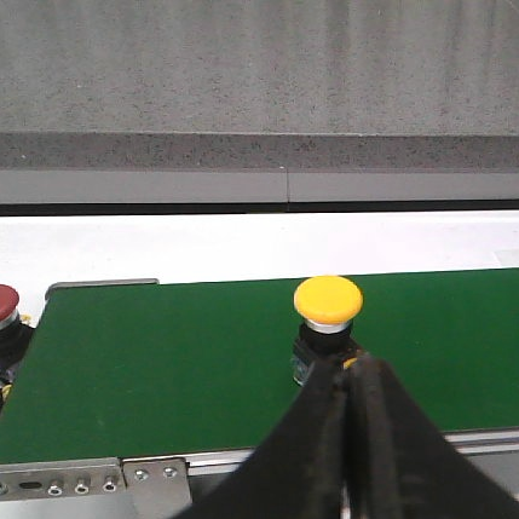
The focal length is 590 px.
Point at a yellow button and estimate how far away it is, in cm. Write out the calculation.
Position in the image: (324, 299)
Edge pixels: (294, 300), (362, 300)
Size in the image = 362 − 294 = 68 px
Physical size ≈ 3.9 cm
Distance from the camera = focal length × physical size / size in the image = 590 × 3.9 / 68 = 33.8 cm
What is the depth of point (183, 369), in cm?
37.7
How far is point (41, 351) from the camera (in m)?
0.39
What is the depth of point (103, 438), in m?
0.34
